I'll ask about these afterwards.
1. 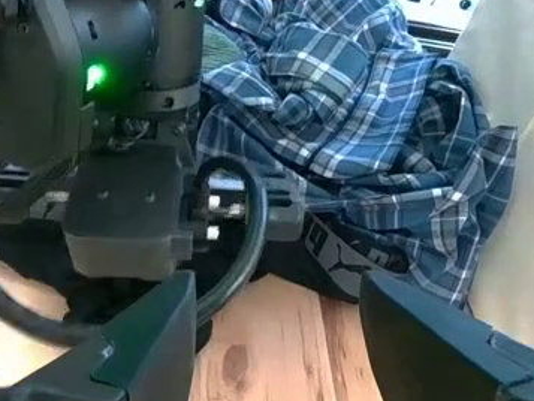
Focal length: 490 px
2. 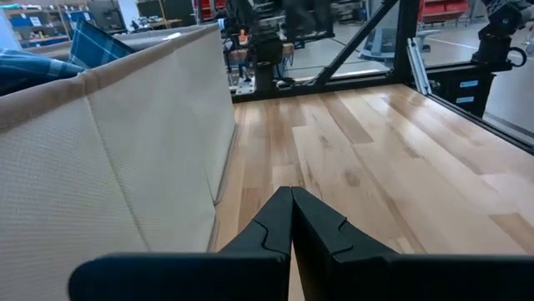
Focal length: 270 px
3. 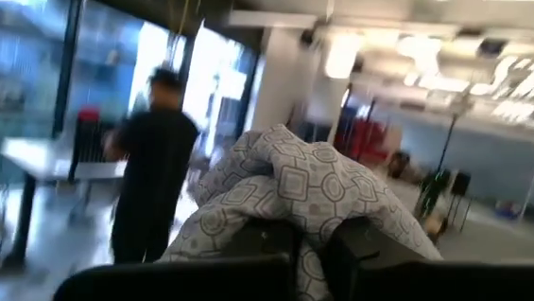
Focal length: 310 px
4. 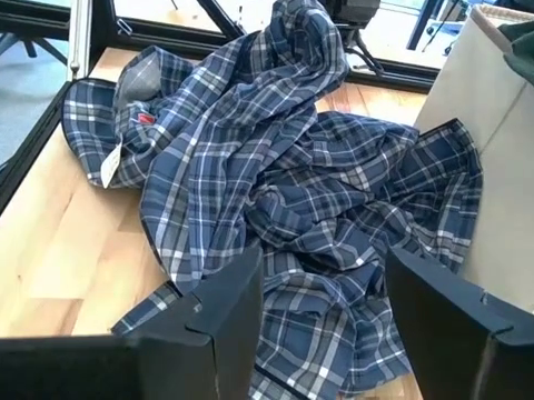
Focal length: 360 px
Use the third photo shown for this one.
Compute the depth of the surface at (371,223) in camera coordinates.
7.4 cm

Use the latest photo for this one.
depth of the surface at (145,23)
63.3 cm

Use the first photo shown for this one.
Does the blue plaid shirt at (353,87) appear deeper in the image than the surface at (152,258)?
yes

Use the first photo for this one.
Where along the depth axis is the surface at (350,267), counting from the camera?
35.0 cm

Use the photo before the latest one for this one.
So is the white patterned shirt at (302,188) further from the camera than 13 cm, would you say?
no

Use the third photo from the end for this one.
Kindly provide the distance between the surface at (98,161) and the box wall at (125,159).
2.3 cm

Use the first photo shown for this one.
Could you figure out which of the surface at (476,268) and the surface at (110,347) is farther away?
the surface at (476,268)

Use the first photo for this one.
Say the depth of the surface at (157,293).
8.9 cm

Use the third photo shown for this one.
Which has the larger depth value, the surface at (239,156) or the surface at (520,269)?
the surface at (239,156)

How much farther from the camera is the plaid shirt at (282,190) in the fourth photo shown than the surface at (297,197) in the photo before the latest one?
26.4 cm

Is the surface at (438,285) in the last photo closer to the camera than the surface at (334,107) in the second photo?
yes

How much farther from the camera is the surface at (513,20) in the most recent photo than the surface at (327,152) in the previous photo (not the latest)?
27.6 cm

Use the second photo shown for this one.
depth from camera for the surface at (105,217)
12.7 cm

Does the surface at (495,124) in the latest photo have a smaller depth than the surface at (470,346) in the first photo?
no

